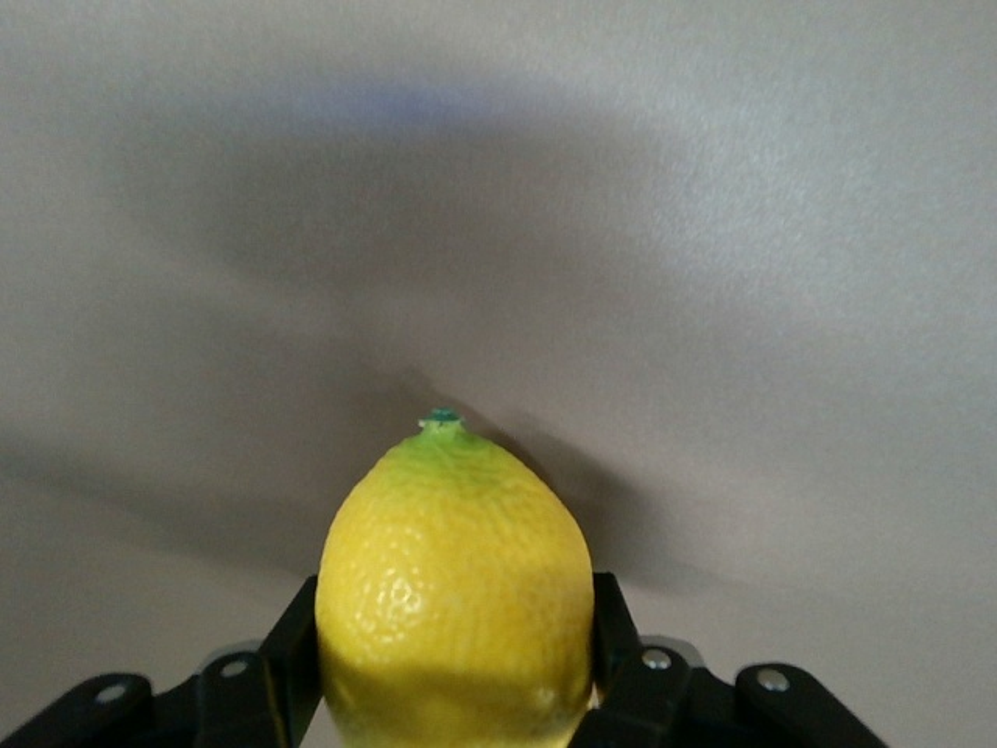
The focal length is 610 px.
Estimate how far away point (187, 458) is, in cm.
16.4
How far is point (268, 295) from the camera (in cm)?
14.9
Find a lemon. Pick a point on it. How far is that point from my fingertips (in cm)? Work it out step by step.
Where the fingertips would meet: at (462, 596), depth ~ 16.4 cm
Lemon: at (455, 592), depth ~ 11.3 cm
Ahead = object depth - fingertip depth = 11.3 - 16.4 = -5.1 cm
Right of the fingertips ~ 0.2 cm
Down from the fingertips ~ -1.9 cm
Total distance = sqrt(ahead**2 + right**2 + down**2) = sqrt((-5.1)**2 + 0.2**2 + (-1.9)**2) = 5.4 cm
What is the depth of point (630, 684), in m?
0.104
